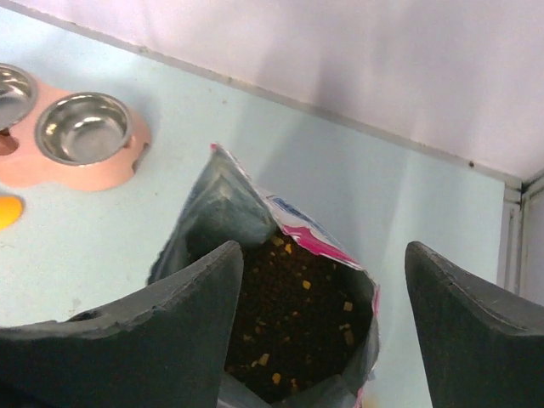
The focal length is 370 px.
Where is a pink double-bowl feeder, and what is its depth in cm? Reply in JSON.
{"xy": [46, 133], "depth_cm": 54.6}
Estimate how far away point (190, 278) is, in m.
0.103
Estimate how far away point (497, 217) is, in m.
0.669
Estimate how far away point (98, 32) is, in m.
0.692
